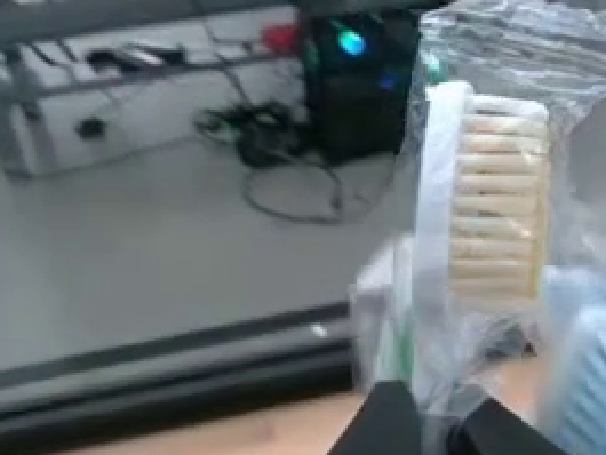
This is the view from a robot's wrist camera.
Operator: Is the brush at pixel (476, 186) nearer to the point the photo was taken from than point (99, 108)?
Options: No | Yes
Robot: Yes
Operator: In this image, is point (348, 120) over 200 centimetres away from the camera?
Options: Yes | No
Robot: Yes
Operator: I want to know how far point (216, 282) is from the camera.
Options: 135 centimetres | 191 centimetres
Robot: 191 centimetres
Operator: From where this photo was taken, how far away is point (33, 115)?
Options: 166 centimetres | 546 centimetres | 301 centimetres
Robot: 301 centimetres
